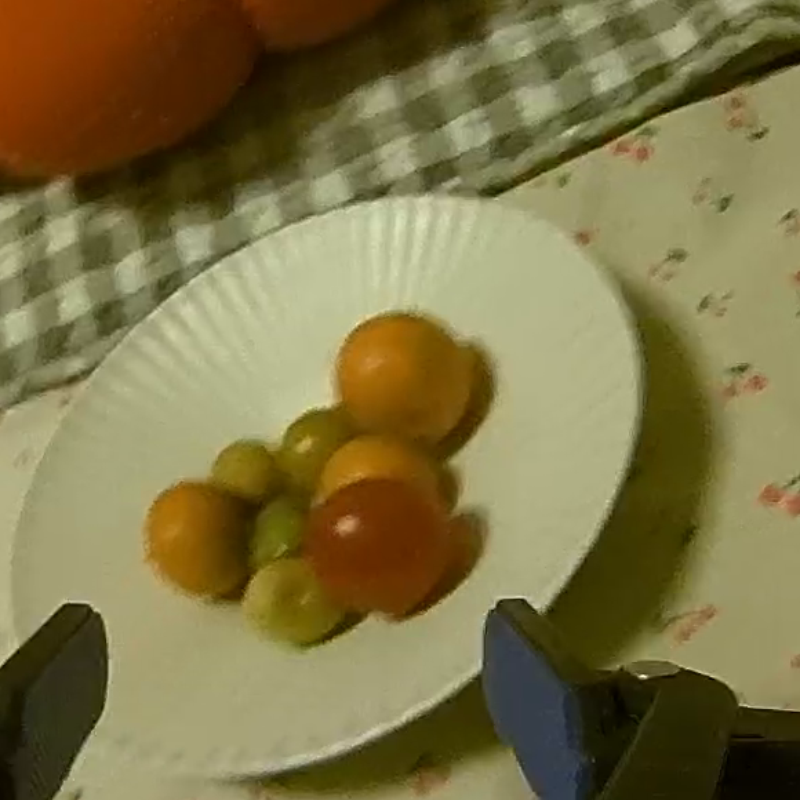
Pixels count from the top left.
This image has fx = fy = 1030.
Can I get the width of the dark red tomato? About 4.0 cm
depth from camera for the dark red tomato About 26.6 cm
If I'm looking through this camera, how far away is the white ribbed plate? About 38.0 cm
